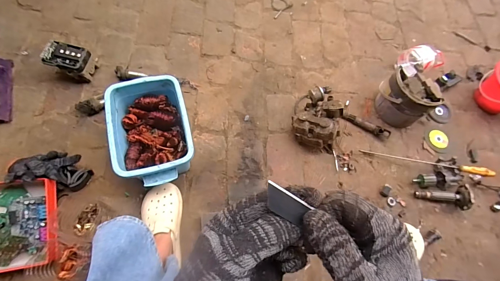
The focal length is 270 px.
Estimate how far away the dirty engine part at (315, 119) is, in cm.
85.5
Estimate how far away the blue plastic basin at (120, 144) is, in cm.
76.2
